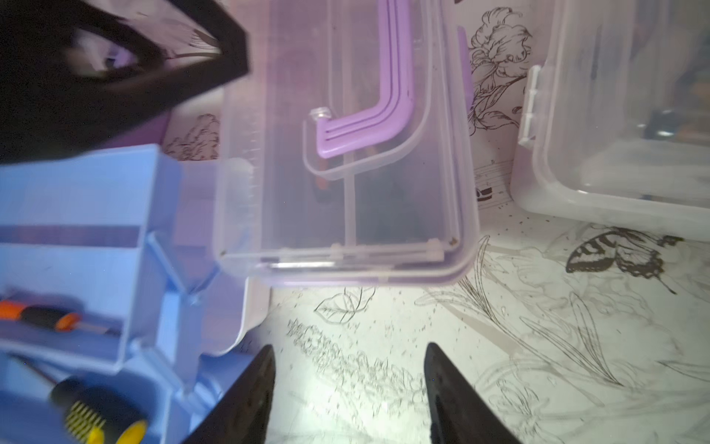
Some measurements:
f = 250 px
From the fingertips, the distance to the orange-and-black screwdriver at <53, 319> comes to 8.5 in.
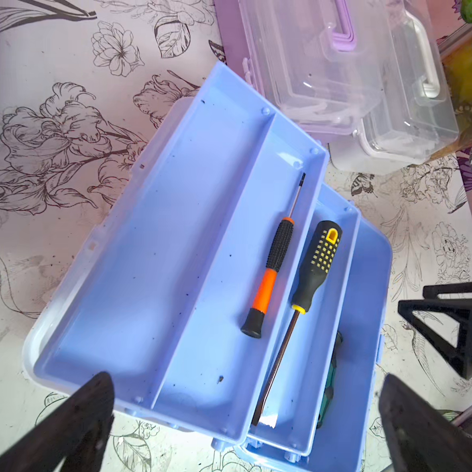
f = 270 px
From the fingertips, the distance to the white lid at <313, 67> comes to 12.8 in.
